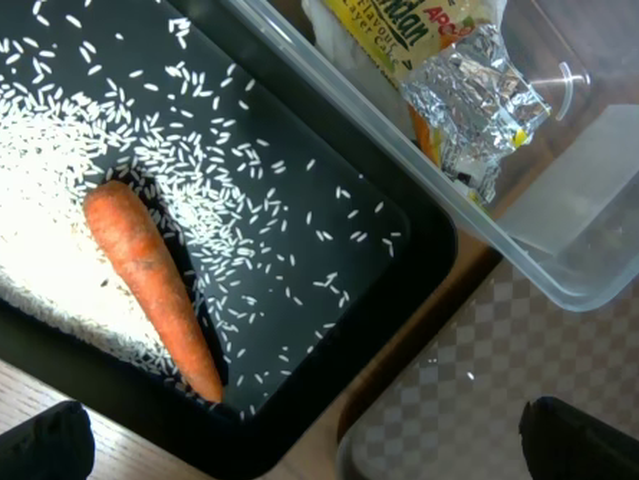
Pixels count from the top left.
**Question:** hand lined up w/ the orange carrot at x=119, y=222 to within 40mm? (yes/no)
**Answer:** no

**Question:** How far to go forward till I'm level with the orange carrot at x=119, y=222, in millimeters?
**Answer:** approximately 133mm

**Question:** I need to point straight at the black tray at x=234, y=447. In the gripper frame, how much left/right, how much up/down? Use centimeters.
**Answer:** 4.1cm left, 15.5cm down

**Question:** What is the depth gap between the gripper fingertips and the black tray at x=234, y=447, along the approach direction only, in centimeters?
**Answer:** approximately 13.3cm

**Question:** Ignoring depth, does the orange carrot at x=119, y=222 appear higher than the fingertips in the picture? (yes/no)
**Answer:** yes

